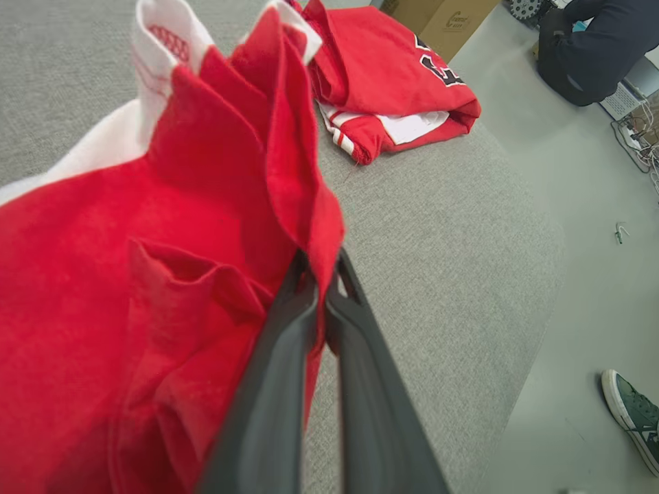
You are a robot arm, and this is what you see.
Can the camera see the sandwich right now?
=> No
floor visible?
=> Yes
